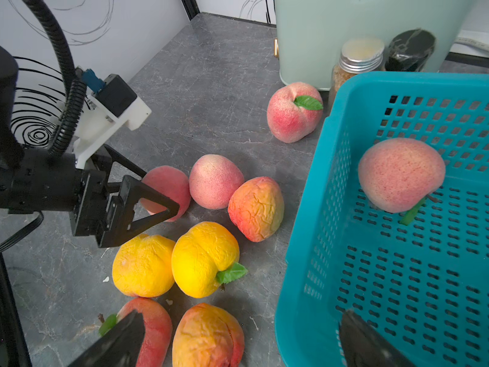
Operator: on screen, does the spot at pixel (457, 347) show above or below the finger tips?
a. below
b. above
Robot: a. below
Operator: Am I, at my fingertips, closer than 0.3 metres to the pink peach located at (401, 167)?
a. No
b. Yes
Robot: b. Yes
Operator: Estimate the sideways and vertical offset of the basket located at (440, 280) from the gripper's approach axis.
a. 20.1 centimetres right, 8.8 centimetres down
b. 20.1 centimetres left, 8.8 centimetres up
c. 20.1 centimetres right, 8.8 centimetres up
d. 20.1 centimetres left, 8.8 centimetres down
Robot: a. 20.1 centimetres right, 8.8 centimetres down
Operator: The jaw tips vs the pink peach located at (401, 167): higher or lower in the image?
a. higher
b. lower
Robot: b. lower
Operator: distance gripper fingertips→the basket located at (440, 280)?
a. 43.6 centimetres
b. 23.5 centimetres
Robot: b. 23.5 centimetres
